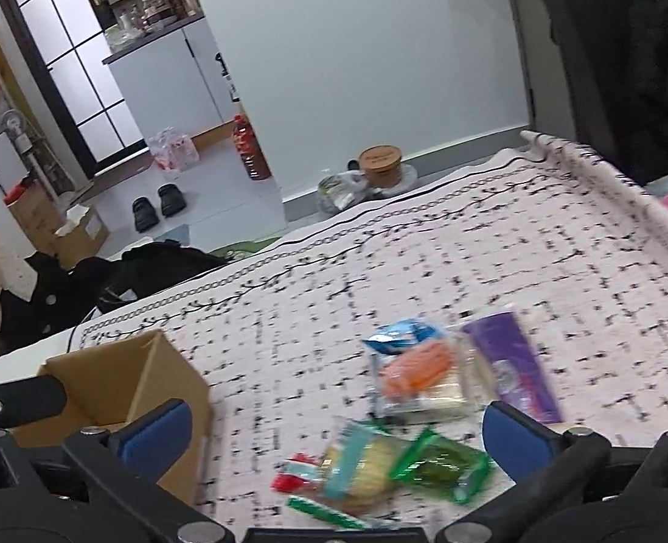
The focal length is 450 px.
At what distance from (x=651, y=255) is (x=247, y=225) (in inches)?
57.77

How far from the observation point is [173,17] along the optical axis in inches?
88.25

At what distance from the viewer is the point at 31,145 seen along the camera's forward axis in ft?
8.516

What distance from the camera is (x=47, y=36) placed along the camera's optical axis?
2.422 m

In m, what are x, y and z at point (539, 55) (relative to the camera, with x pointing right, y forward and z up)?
(0.651, 1.225, 0.694)

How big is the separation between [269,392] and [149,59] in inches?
97.97

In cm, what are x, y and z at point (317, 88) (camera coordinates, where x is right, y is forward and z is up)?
(-5.3, 136.7, 58.3)

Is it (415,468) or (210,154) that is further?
(210,154)

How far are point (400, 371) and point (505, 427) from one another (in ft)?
0.653

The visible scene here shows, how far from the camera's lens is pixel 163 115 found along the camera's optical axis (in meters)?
2.464

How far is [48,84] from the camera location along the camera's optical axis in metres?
2.604

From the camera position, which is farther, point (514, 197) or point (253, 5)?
point (253, 5)

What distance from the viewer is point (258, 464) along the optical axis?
337 millimetres

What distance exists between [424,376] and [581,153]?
1.007 feet

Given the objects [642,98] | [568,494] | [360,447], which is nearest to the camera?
[568,494]

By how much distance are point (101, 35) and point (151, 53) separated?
71.6 centimetres

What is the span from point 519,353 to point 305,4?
49.68 inches

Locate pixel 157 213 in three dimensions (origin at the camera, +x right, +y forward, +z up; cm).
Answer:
(-84.2, 205.6, 28.1)

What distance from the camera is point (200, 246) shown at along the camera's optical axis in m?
1.656

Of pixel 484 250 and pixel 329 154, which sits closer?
pixel 484 250

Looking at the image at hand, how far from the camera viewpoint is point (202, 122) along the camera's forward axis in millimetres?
2530

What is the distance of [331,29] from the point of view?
1254 millimetres

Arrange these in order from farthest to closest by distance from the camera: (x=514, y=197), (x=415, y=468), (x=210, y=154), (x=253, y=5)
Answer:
(x=210, y=154) → (x=253, y=5) → (x=514, y=197) → (x=415, y=468)
